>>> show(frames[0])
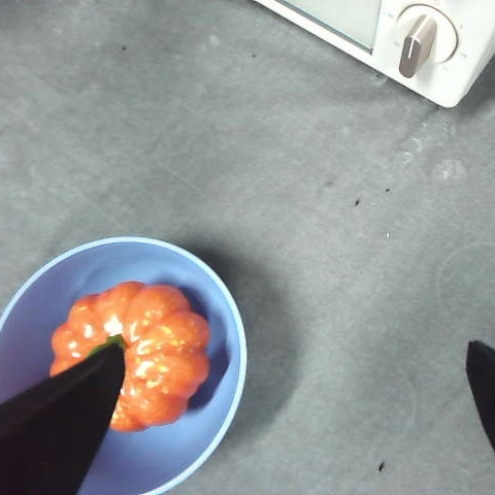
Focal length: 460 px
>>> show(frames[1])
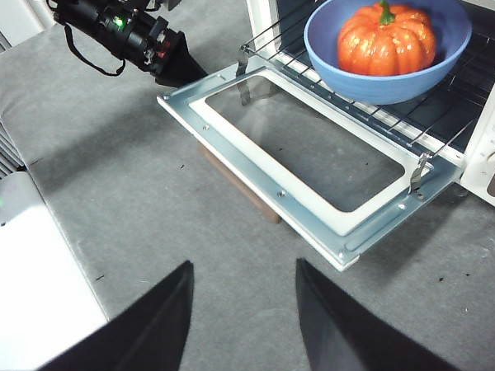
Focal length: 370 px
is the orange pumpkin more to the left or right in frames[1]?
Right.
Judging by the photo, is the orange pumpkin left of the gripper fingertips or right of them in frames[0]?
Left.
